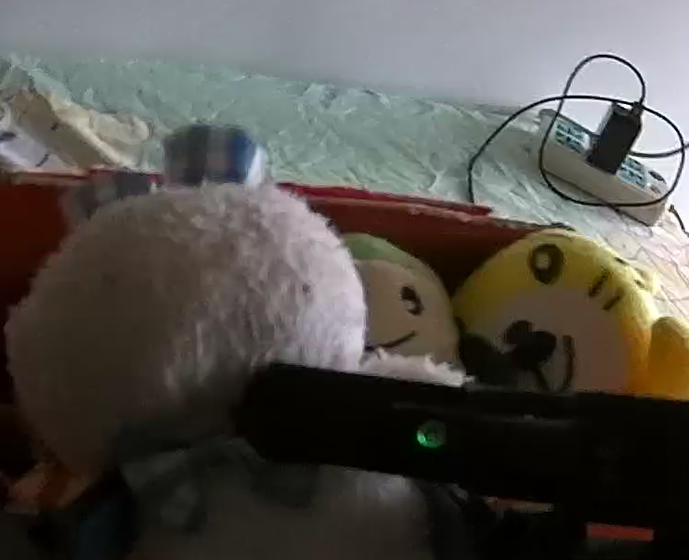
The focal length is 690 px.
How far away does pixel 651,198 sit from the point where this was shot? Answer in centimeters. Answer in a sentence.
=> It's 69.1cm away.
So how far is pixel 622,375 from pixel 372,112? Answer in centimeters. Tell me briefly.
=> Somewhere around 47.5cm.
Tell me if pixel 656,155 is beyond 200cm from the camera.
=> No
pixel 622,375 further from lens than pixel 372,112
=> No
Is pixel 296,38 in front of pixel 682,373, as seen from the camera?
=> No
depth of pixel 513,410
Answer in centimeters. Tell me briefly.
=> Maybe 9.4cm.
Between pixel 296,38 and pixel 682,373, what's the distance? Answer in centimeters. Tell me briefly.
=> Just about 52.7cm.
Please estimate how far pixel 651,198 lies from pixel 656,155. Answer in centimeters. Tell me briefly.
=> Around 27.0cm.
